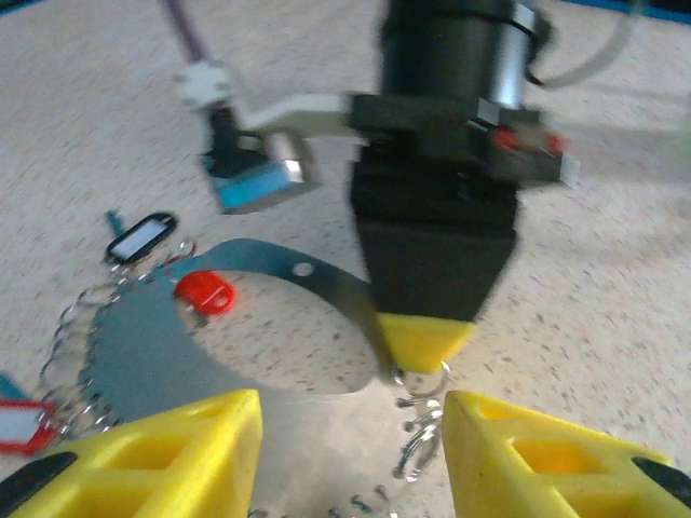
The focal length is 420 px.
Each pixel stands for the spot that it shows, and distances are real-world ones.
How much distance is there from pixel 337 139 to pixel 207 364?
197 mm

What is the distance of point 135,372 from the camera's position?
0.661ft

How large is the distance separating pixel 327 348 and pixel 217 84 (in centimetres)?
13.0

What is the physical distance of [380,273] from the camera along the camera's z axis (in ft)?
0.495

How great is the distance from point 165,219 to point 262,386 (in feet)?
0.428

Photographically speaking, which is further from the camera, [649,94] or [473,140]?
[649,94]

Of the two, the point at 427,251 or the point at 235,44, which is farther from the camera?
the point at 235,44

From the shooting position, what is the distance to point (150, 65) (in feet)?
1.298

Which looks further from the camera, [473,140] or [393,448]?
[393,448]

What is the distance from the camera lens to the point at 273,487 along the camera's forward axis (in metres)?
0.173

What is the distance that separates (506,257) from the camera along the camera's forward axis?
0.472 ft

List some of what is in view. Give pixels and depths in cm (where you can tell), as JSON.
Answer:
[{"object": "keyring", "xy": [286, 262]}, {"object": "dark tag", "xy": [141, 236], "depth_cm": 25.5}]

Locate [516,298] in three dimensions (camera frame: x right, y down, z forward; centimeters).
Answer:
(9.6, 2.2, 23.4)

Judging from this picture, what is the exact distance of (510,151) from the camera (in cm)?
12.0

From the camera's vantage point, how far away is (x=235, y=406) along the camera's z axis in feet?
0.263

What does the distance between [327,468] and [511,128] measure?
0.491 feet

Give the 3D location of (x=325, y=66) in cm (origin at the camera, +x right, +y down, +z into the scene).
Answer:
(-1.9, -18.3, 39.9)

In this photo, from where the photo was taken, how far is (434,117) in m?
0.120
